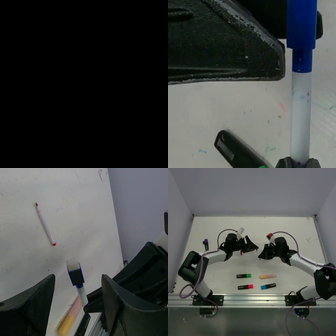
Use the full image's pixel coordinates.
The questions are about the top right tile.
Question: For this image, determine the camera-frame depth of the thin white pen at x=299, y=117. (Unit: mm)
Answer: 132 mm

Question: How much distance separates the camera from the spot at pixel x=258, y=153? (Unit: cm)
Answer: 30.9 cm

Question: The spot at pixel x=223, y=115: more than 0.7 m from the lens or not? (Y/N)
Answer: N

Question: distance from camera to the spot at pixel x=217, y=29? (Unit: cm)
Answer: 10.5 cm

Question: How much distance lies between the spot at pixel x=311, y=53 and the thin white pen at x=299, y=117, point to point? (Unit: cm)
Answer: 2.9 cm

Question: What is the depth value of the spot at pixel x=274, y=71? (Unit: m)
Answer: 0.104 m

